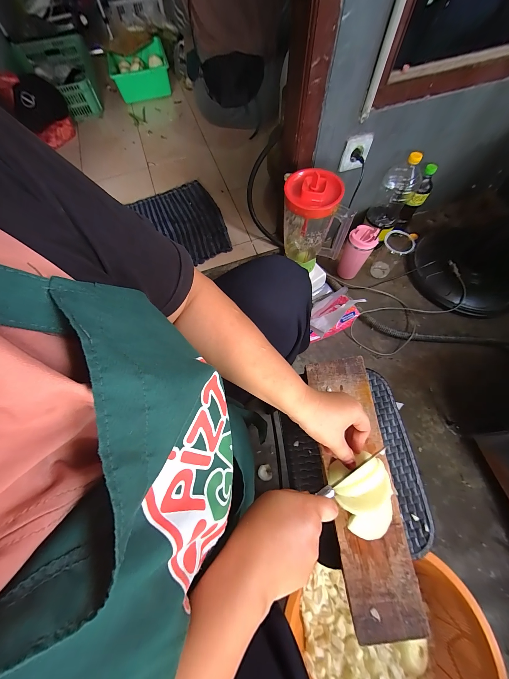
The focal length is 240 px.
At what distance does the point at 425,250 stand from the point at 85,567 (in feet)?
3.584

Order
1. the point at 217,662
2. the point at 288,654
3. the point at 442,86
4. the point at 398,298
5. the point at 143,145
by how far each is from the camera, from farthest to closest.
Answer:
the point at 143,145, the point at 398,298, the point at 442,86, the point at 288,654, the point at 217,662

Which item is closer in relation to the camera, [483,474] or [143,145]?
[483,474]

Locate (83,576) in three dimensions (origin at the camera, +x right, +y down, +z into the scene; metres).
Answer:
(-0.075, 0.104, 0.105)

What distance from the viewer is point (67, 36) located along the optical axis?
1.315 metres

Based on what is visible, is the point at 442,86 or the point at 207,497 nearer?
the point at 207,497

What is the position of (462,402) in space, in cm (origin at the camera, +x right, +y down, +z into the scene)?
(59.1, 18.0, 67.8)

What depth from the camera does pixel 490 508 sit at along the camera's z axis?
587mm

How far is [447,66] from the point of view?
0.543 meters

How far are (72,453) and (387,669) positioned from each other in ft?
2.368

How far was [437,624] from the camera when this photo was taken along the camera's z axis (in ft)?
1.611

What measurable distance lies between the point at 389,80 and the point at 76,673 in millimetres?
927

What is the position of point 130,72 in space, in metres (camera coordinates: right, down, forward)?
(-0.616, -1.328, 1.189)

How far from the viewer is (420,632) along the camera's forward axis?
283 mm

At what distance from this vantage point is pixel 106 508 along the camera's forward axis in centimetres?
12.9

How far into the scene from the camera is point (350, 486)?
32.1cm

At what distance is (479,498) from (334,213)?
2.582 ft

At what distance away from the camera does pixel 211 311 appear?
0.953 ft

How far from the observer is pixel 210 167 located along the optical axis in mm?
1017

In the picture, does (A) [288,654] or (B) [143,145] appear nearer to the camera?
(A) [288,654]

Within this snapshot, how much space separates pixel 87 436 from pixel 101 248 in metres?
0.123

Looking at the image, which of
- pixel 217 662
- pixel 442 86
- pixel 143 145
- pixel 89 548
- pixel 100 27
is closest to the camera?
pixel 89 548

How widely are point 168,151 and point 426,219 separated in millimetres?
1155
